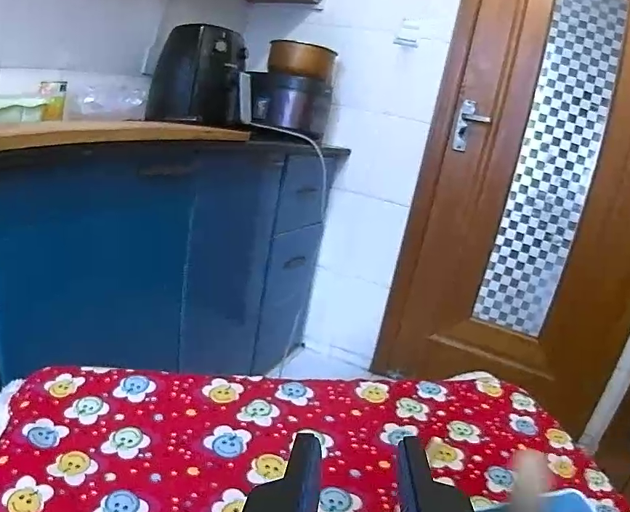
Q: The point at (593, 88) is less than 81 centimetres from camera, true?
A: no
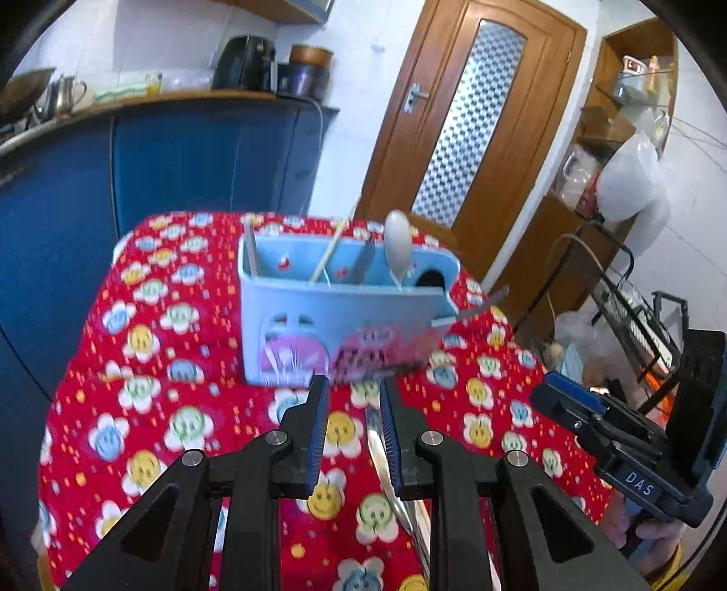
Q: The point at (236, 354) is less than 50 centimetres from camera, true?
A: yes
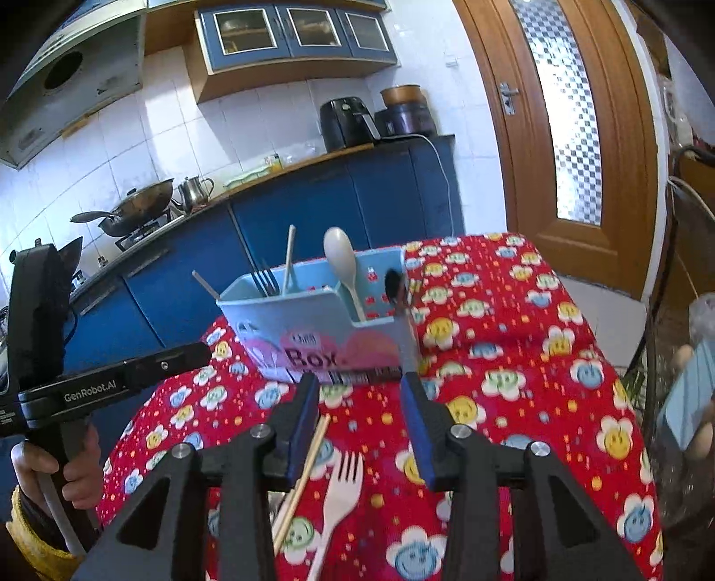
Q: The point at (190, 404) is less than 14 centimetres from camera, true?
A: no
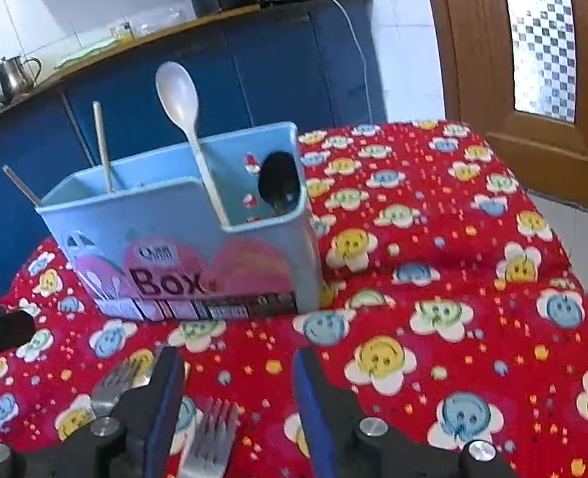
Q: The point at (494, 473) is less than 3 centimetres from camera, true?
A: no
